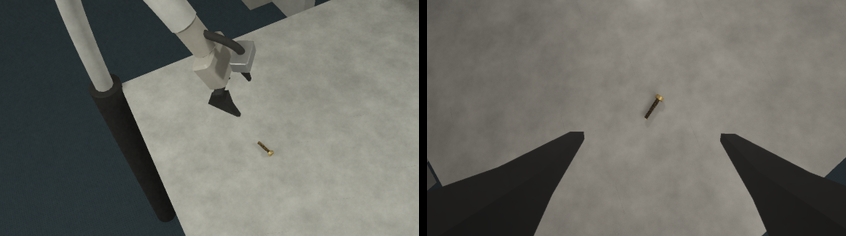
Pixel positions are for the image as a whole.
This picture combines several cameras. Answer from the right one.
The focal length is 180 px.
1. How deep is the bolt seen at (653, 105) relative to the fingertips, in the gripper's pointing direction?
19.1 centimeters
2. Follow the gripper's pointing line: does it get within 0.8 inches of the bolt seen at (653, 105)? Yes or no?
No
